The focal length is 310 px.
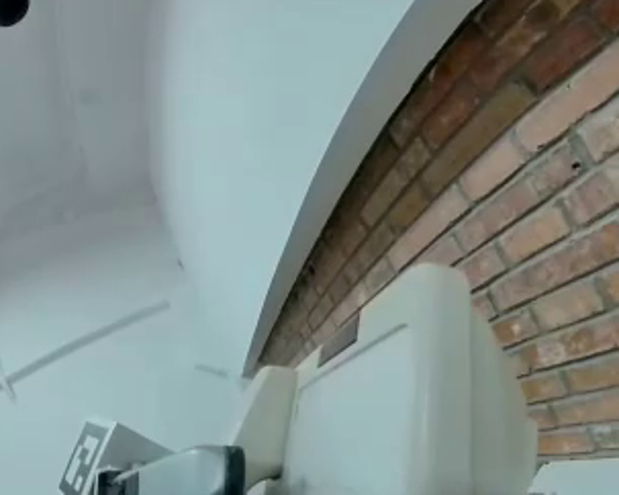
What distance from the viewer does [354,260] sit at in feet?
2.52

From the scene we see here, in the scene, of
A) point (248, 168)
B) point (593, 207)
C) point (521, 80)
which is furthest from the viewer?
point (248, 168)

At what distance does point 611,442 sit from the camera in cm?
25.4

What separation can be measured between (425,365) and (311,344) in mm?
1132

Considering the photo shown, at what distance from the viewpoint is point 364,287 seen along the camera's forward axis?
2.494 feet

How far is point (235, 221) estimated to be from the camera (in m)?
0.99

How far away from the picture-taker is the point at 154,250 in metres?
2.43

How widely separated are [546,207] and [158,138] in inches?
77.33

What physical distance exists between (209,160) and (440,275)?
1102 millimetres

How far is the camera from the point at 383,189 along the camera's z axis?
2.066ft

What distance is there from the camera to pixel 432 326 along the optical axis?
0.200 ft

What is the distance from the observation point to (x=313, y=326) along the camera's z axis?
3.541 ft

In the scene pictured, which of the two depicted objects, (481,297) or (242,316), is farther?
(242,316)

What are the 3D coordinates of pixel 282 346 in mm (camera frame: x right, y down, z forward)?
(-138, 453, 1434)

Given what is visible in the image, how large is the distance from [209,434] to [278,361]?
0.72 meters

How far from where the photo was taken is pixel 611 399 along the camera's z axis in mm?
264

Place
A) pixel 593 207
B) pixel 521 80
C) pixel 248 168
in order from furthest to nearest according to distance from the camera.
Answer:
pixel 248 168 → pixel 521 80 → pixel 593 207

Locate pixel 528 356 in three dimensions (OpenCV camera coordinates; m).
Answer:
(0.350, 0.161, 0.393)

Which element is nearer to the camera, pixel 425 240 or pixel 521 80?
pixel 521 80

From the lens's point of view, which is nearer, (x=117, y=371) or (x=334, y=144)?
(x=334, y=144)

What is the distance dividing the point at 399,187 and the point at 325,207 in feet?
0.56

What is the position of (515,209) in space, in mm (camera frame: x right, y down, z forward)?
(286, -72, 391)

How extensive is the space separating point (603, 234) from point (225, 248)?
1.10 m
